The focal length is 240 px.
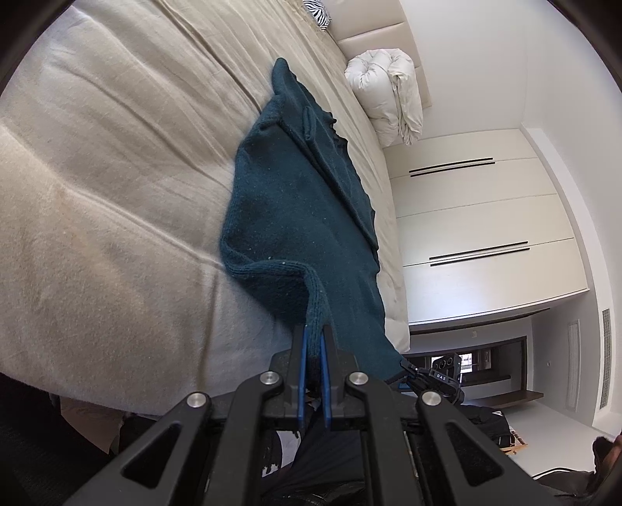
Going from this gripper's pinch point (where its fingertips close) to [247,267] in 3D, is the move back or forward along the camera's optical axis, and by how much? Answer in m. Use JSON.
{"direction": "forward", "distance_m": 0.034}

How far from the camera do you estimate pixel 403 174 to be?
7.332 ft

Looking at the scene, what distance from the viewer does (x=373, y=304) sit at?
0.49 meters

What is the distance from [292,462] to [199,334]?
306mm

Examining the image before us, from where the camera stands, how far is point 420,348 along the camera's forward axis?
3.04 meters

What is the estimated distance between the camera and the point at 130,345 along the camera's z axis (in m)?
0.09

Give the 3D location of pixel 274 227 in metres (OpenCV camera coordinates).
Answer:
(-0.035, -0.038, 0.223)

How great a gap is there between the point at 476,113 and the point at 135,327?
299.1cm

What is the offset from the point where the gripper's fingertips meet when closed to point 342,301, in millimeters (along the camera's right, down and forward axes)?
(47, 17, 223)

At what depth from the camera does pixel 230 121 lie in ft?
0.61

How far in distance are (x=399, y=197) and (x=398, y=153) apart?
2.034 feet

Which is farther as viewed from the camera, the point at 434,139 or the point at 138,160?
the point at 434,139

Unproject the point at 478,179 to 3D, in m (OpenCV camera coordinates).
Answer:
(1.654, -0.866, 1.812)

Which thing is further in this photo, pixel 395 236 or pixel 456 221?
pixel 456 221

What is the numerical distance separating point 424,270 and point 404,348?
1075mm

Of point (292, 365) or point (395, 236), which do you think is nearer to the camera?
point (292, 365)

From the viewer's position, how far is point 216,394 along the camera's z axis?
5.36 inches

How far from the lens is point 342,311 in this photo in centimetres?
34.9

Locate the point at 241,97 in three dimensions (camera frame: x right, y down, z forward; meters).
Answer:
(-0.076, -0.185, 0.205)

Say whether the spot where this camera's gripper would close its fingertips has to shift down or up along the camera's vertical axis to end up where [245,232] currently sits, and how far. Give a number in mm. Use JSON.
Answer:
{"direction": "up", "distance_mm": 62}

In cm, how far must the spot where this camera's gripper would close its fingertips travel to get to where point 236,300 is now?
6.9

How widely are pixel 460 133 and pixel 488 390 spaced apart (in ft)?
13.43

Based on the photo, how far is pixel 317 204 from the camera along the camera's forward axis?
1.093ft

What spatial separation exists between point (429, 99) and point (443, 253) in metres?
1.52

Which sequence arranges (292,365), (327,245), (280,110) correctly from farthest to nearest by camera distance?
(327,245), (280,110), (292,365)

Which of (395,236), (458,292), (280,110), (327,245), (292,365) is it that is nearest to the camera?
(292,365)

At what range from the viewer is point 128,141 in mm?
95
